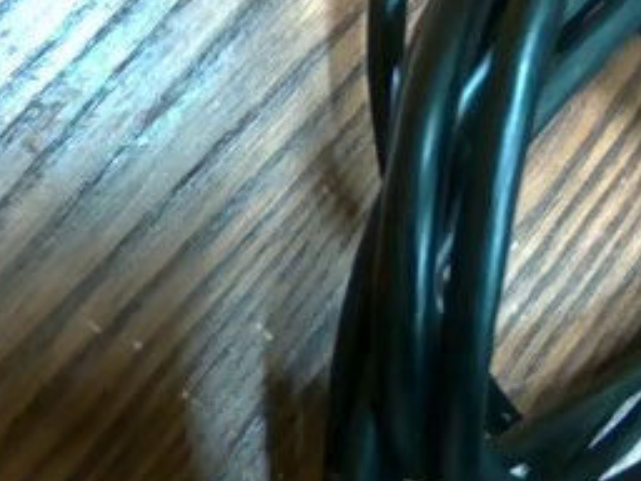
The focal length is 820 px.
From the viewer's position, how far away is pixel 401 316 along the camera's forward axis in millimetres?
74

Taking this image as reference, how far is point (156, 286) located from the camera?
107 millimetres

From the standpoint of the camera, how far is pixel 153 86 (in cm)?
10.7

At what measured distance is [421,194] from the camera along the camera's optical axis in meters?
0.07

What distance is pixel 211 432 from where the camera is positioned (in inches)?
4.28

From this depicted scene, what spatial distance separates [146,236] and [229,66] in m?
0.03

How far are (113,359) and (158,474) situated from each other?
16 millimetres

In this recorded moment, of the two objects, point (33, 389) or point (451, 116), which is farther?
point (33, 389)

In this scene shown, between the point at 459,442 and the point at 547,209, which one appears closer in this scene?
the point at 459,442

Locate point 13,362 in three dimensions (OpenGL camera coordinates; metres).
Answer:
(-0.037, -0.015, -0.102)

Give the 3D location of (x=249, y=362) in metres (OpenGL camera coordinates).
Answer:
(-0.009, -0.016, -0.110)

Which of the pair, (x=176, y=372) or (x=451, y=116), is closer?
(x=451, y=116)

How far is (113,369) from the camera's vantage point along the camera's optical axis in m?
0.10

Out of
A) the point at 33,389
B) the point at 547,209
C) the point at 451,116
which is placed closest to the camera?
the point at 451,116

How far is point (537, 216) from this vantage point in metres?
0.12

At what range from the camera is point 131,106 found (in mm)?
106

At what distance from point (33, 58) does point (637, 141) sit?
8.9 centimetres

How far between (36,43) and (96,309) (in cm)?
3.3

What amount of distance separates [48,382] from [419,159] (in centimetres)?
5.8

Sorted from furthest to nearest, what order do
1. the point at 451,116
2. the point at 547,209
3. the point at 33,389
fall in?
the point at 547,209 > the point at 33,389 > the point at 451,116

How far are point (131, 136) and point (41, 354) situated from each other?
29 millimetres

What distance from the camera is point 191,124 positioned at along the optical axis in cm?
10.8

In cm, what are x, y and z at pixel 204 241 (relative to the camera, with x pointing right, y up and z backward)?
(-1.5, 0.0, -10.9)
